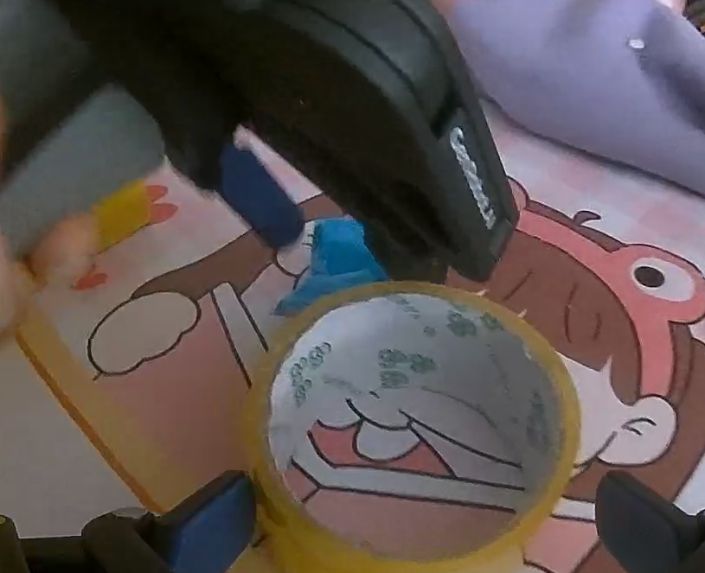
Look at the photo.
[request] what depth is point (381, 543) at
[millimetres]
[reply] 167 millimetres
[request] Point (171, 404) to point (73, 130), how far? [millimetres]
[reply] 112 millimetres
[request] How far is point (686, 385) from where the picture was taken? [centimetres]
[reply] 20.6 centimetres
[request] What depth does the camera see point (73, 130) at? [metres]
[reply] 0.114 metres
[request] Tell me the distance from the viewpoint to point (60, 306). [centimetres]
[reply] 23.8 centimetres
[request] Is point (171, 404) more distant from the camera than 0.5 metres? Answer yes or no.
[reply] No
